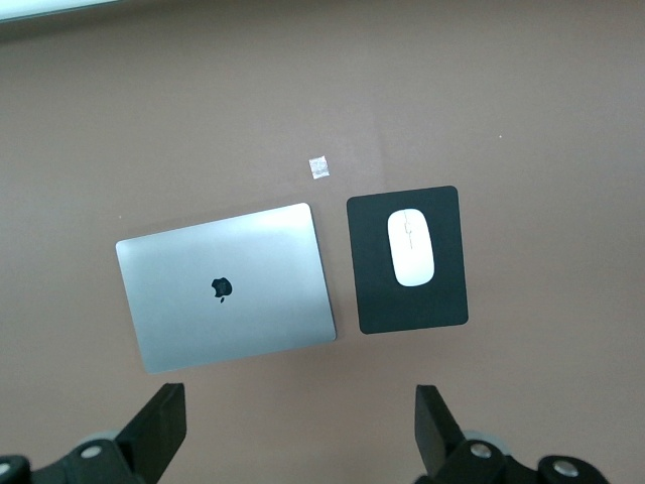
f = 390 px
Question: When carrying the white mouse past obstacles, does the arm need more clearance than with the laptop? Answer in JSON.
Answer: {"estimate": "no"}

Question: If you listed the objects in the order a Hebrew reader scans a line, which comes last, the laptop or the white mouse? Answer in JSON.
Answer: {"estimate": "the laptop"}

Question: When grasped by the same hand, would the white mouse stick out less far from the fingers than the laptop? Answer in JSON.
Answer: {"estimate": "yes"}

Question: If a spotlight sweeping sideways lit the laptop first and then the white mouse, which way was it moving, right or left? Answer in JSON.
Answer: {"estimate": "right"}

